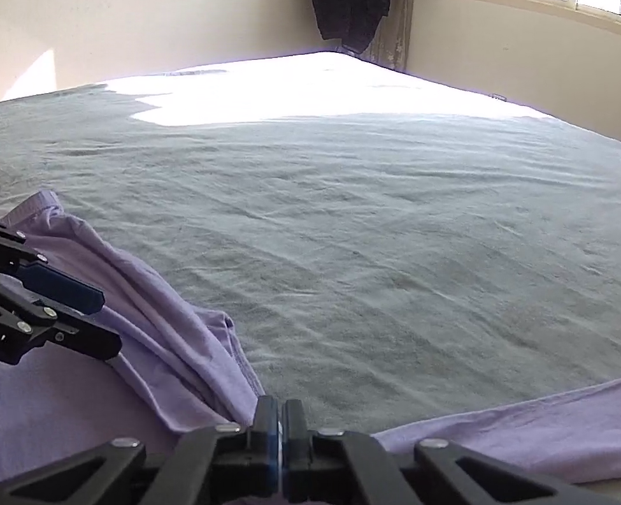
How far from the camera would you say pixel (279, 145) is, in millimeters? 687 millimeters
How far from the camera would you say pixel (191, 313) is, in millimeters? 292 millimeters
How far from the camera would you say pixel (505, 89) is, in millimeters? 2328 millimeters
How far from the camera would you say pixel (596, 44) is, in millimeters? 1926 millimeters
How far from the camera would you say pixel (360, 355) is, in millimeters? 298 millimeters
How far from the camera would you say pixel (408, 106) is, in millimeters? 1074 millimeters
